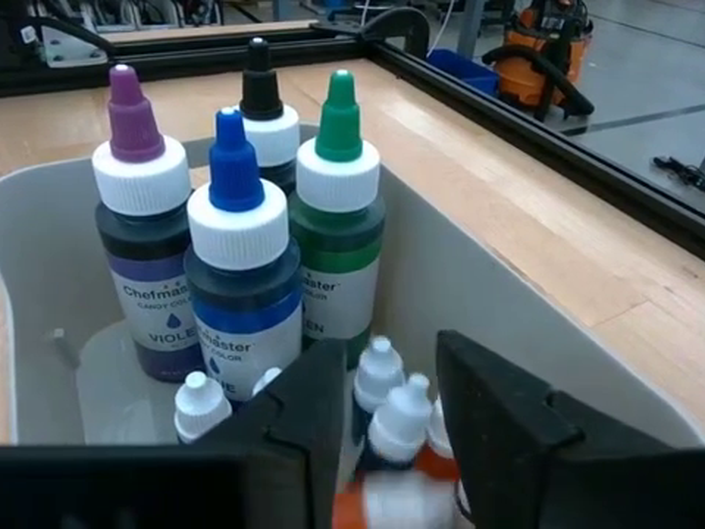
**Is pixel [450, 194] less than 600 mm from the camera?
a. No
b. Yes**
b

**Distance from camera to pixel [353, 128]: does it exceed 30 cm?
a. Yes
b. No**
b

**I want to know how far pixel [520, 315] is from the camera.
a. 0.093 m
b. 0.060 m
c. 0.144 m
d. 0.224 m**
c

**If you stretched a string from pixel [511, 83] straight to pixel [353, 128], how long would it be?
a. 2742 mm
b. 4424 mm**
a

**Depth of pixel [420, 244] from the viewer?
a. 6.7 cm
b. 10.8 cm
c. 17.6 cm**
c

